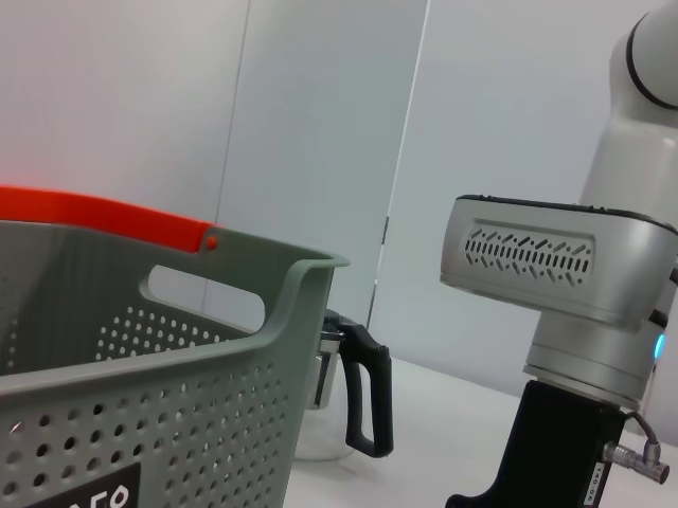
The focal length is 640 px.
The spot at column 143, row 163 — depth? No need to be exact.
about 55 cm
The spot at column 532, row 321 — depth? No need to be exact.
about 89 cm
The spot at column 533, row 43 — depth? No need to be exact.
about 89 cm
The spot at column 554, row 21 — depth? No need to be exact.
about 88 cm
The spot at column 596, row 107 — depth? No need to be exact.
about 86 cm
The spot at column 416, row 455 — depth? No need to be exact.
about 61 cm
